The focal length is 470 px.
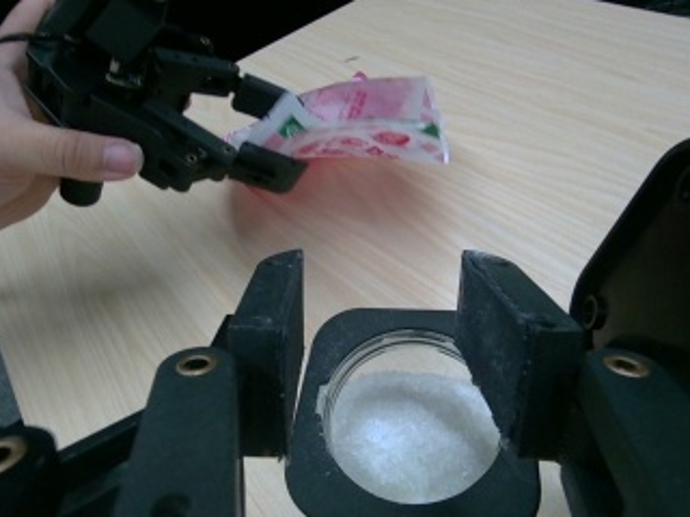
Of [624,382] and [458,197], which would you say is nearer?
[624,382]

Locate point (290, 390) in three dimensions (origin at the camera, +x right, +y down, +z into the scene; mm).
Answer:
(-10, 23, 81)

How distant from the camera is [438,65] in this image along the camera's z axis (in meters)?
0.434

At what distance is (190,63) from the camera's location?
0.256 meters

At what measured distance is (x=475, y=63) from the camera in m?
0.427

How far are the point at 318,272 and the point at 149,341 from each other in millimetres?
111

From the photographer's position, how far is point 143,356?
278 mm

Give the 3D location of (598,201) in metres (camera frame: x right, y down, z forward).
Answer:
(0.160, -0.036, 0.296)

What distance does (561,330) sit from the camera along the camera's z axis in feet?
0.234

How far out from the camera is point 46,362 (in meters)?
0.287

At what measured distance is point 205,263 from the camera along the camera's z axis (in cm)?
31.8

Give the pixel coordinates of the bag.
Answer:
[361,119]

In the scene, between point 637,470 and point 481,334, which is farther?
point 481,334

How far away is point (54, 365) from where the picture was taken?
28.5cm

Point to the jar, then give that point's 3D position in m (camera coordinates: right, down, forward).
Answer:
(412, 429), at (0.024, 0.060, 0.165)

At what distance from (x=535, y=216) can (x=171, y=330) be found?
0.238m

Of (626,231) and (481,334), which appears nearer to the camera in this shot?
(481,334)

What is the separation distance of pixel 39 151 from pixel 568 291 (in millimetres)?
270

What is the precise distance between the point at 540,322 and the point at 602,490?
0.99 inches
